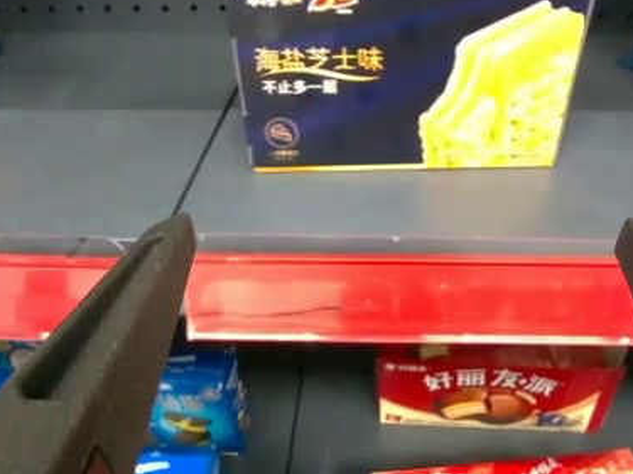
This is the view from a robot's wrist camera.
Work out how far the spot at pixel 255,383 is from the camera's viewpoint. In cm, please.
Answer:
68.5 centimeters
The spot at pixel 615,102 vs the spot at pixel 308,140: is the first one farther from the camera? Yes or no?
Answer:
Yes
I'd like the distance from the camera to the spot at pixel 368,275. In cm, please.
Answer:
26.5 centimeters
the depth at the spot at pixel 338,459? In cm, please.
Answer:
61.3 centimeters
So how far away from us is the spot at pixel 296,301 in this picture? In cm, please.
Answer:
27.2 centimeters
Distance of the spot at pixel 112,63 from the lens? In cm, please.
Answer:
44.2 centimeters
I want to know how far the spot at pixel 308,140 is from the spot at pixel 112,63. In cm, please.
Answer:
21.1 centimeters
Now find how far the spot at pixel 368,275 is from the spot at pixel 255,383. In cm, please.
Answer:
46.1 centimeters
